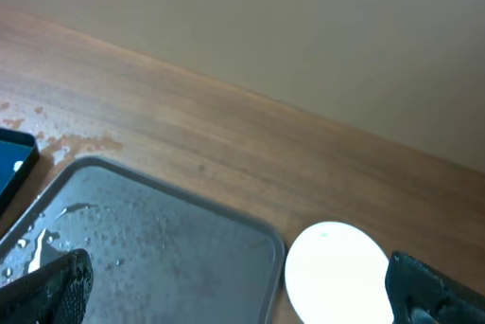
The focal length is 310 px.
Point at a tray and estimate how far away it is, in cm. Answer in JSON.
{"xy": [188, 258], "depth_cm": 48.9}
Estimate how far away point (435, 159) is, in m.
0.717
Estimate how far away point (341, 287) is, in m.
0.496
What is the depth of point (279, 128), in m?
0.693
